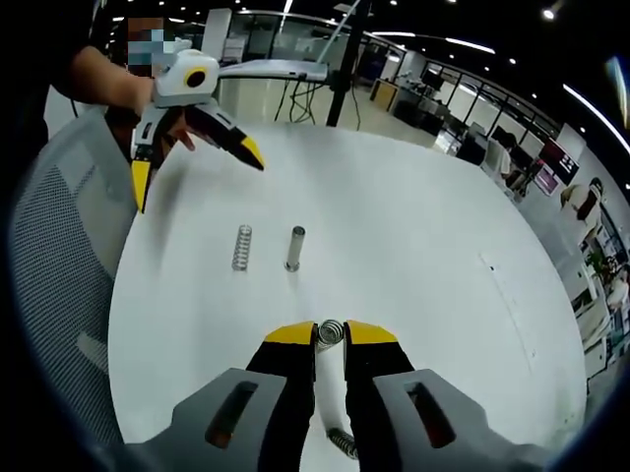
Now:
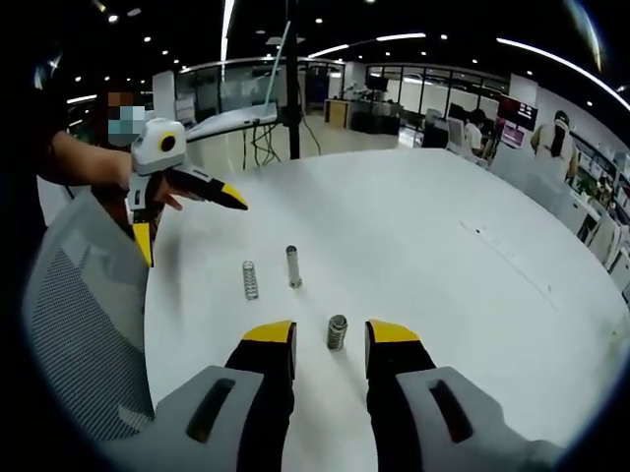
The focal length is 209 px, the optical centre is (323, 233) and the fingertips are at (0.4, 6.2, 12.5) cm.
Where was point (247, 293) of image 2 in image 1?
[235, 262]
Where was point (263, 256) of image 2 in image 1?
[265, 224]
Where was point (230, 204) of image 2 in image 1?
[247, 159]
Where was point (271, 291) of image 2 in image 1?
[262, 267]
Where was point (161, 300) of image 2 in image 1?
[145, 238]
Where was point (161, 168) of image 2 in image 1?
[182, 104]
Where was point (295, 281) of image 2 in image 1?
[292, 264]
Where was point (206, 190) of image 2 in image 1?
[224, 138]
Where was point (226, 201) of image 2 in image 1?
[243, 155]
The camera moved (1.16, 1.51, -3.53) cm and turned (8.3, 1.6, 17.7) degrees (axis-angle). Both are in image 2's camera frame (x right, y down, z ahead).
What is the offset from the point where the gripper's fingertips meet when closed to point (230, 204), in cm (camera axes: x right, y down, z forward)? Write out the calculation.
Same point in image 1: (247, 159)
Lens distortion: too large to triangulate
Depth ≈ 27.8 cm
Right of the camera ≈ -13.4 cm
Down from the camera ≈ -4.2 cm
From the fingertips = (right, down, depth) − fingertips = (-13.4, -4.2, 27.8) − (0.4, 6.2, 12.5) = (-13.8, -10.4, 15.3) cm
Between the fingers? no
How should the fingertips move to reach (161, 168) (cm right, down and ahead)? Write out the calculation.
Same point in image 1: (182, 104)
Lens distortion: too large to triangulate
Depth ≈ 19.9 cm
Right of the camera ≈ -20.8 cm
Down from the camera ≈ -8.3 cm
From the fingertips = (right, down, depth) − fingertips = (-20.8, -8.3, 19.9) − (0.4, 6.2, 12.5) = (-21.2, -14.5, 7.4) cm
Between the fingers? no
